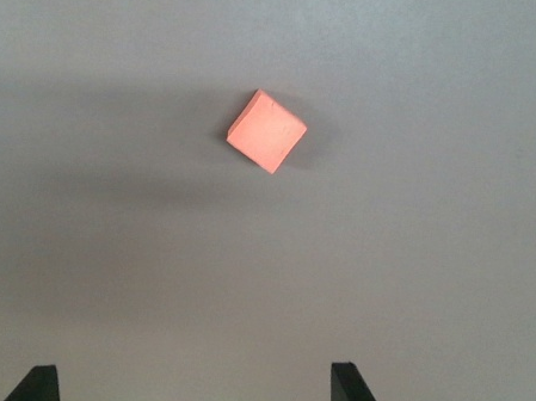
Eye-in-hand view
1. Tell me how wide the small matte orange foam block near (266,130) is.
about 6.5 cm
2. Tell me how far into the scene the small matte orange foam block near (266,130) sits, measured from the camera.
about 49.1 cm
